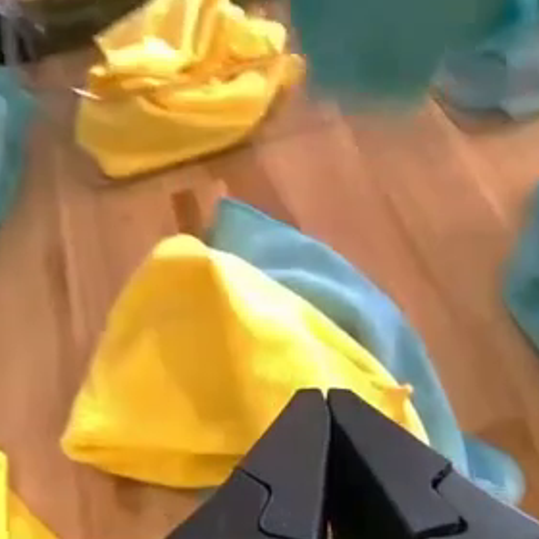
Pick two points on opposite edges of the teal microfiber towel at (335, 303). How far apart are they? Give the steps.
Real size: about 25.3 cm
Edge pixels: (222, 201), (521, 472)
Apparent size = sqrt((521 - 222)^2 + (472 - 201)^2) = 404 px
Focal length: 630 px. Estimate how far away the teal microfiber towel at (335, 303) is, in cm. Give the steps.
Depth = focal length * real size / apparent size = 630 * 25.3 / 404 = 39.5 cm
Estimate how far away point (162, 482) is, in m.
0.361
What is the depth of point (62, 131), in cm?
54.8
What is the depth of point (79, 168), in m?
0.522
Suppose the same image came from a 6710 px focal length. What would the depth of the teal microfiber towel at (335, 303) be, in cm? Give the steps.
Depth = focal length * real size / apparent size = 6710 * 25.3 / 404 = 420.2 cm
